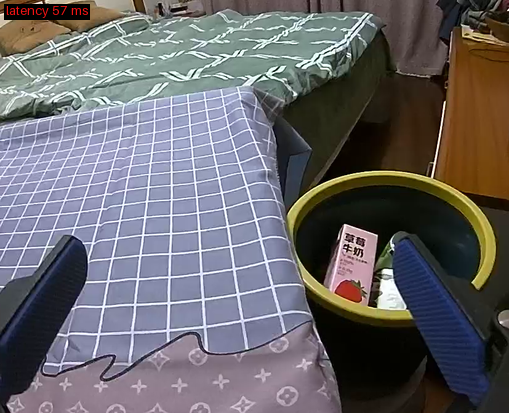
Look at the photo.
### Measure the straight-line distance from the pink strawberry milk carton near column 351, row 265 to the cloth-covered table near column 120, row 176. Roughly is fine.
~29 cm

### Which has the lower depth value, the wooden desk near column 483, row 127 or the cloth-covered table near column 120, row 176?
the cloth-covered table

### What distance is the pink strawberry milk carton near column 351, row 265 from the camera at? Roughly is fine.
~43 cm

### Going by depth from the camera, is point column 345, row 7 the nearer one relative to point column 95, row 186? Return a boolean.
false

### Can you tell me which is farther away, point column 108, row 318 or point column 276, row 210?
point column 276, row 210

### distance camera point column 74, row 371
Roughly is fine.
~23 cm

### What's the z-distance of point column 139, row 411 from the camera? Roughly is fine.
~21 cm

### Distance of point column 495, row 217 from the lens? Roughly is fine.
~60 cm

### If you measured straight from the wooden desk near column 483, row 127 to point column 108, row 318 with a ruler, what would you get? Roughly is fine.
~89 cm

